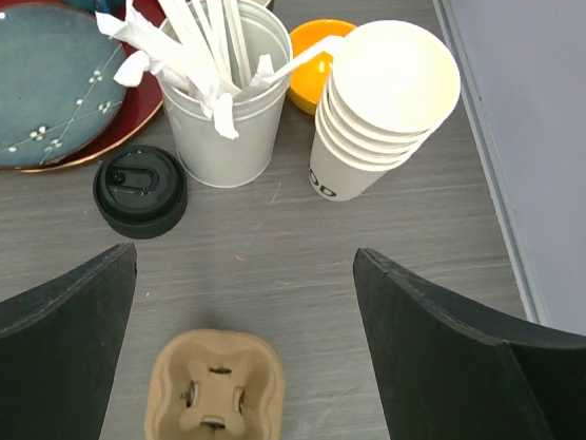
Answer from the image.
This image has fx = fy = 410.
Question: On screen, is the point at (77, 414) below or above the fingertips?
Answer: below

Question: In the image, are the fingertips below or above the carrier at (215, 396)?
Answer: above

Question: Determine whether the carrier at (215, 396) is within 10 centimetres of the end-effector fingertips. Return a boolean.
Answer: false

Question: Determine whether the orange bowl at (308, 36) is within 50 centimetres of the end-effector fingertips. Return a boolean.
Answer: true

